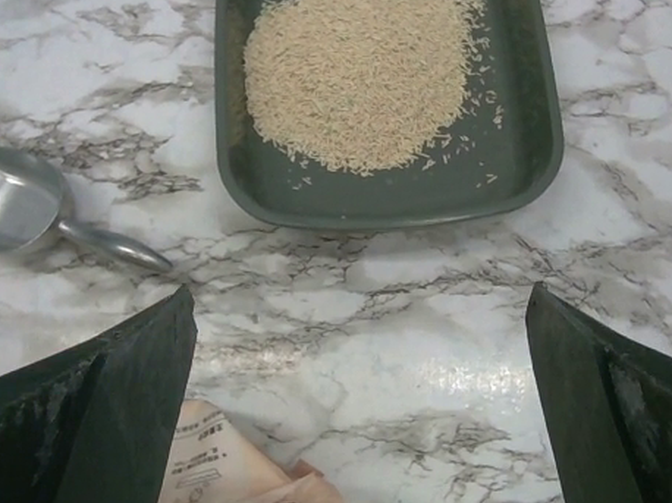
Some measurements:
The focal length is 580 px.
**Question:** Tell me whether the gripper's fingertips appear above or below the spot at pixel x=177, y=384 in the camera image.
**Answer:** In the camera image, the gripper's fingertips are above the spot at pixel x=177, y=384.

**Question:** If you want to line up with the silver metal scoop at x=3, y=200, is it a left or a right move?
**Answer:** left

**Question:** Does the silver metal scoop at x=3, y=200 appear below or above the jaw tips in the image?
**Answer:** The silver metal scoop at x=3, y=200 appears above the jaw tips in the image.

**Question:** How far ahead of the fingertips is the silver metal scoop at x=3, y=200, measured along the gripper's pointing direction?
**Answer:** Around 9.6 inches to go.

